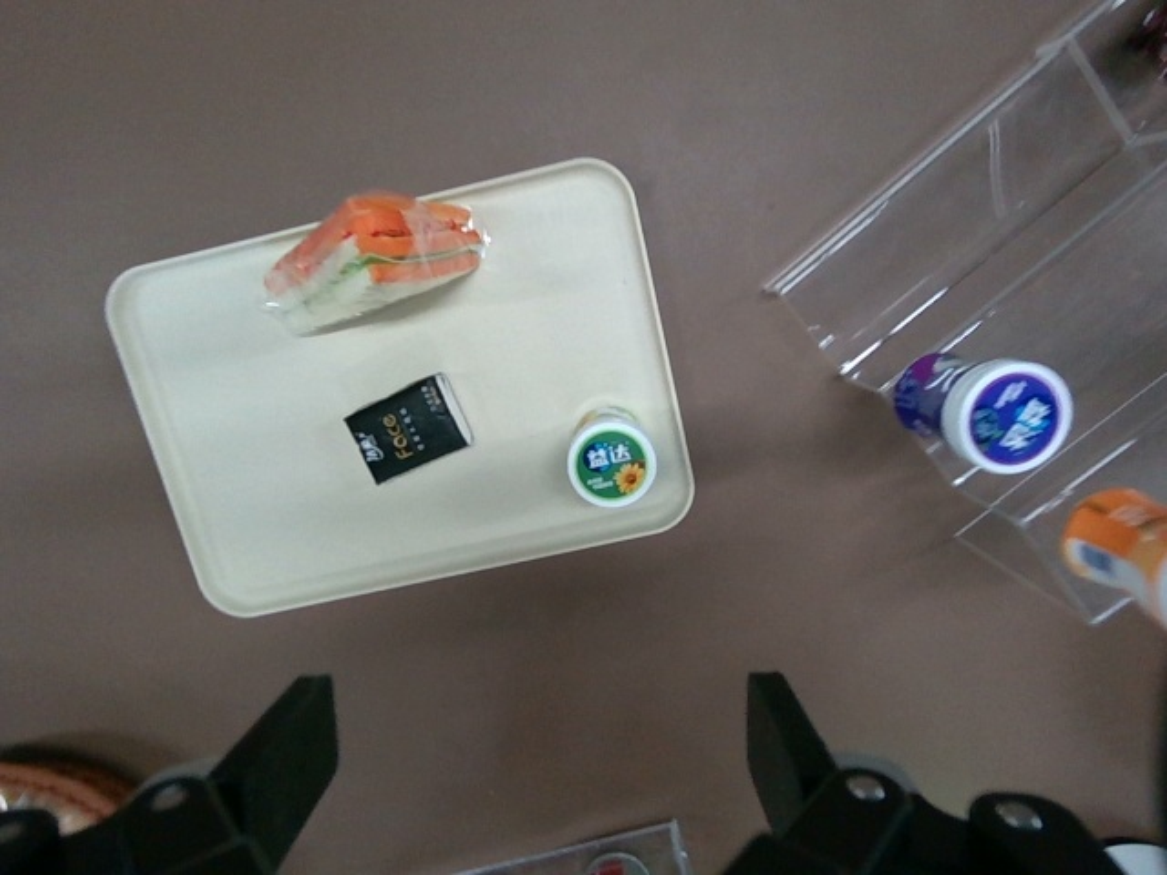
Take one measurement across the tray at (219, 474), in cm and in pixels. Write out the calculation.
Actual size ≈ 38.9 cm
Edges: (153, 455), (663, 335)
Apparent size = √((663 - 153)² + (455 - 335)²) = 524 px
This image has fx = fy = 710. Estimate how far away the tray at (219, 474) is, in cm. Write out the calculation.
Distance = focal length · actual size / apparent size = 710 · 38.9 / 524 = 52.7 cm
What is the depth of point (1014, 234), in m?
0.48
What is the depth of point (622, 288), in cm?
49.4
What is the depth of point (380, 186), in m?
0.48
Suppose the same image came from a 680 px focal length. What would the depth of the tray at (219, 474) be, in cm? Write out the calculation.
Distance = focal length · actual size / apparent size = 680 · 38.9 / 524 = 50.5 cm
